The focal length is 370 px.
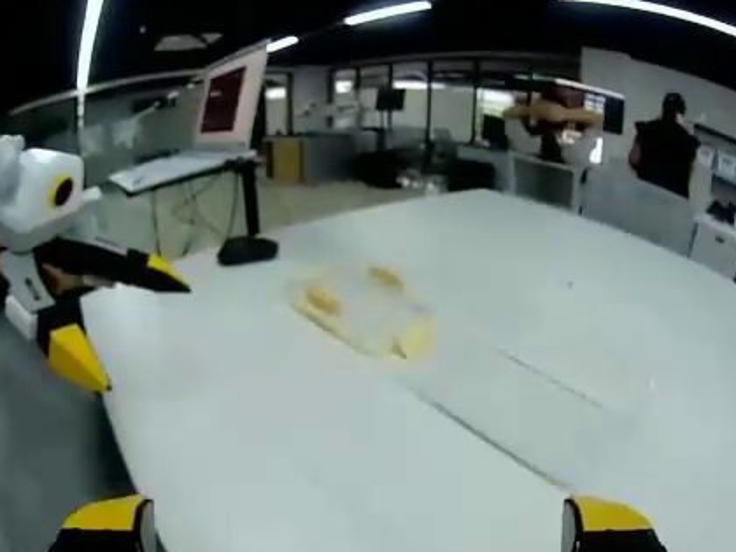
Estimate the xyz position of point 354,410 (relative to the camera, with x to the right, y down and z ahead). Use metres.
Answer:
(-0.010, 0.107, 0.280)

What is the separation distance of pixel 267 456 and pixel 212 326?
0.201 m

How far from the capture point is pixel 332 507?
198mm

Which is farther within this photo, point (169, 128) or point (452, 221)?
point (169, 128)

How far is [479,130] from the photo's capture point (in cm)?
523.8

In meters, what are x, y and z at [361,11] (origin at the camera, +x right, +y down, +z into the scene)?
(-0.052, -3.946, 4.464)

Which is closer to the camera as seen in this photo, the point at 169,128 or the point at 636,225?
the point at 636,225

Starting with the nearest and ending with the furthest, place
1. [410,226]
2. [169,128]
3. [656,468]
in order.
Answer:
[656,468] < [410,226] < [169,128]

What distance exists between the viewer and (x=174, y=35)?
4.229 m

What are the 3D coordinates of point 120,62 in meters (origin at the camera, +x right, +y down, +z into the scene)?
(-3.727, -3.513, 4.100)

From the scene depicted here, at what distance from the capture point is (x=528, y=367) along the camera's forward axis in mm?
334

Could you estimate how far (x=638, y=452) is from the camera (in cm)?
22.3

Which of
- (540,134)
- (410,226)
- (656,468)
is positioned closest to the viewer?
(656,468)

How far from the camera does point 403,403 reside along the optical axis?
288 millimetres

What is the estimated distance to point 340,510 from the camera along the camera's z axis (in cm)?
19.6

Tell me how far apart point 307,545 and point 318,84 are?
20.514ft

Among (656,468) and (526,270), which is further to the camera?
(526,270)

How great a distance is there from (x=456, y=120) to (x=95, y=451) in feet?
19.516

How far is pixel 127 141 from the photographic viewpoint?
460.1 cm

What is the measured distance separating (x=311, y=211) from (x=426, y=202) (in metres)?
2.947

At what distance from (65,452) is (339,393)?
0.249m

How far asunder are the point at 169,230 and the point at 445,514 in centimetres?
105.8

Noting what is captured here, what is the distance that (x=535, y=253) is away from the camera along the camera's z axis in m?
0.646
